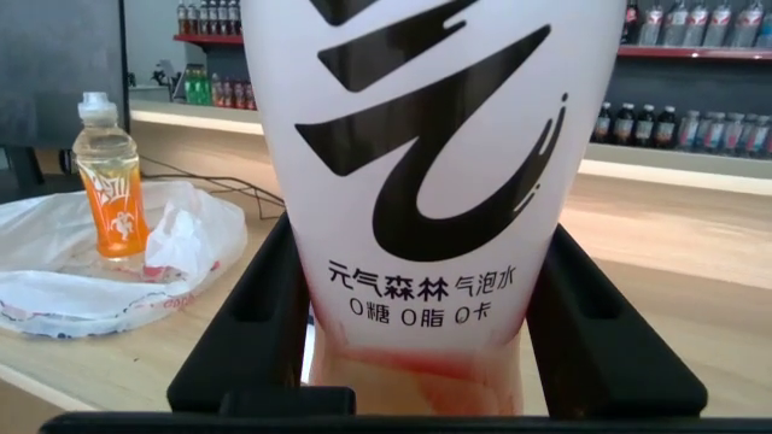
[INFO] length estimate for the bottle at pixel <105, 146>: 21.8 cm
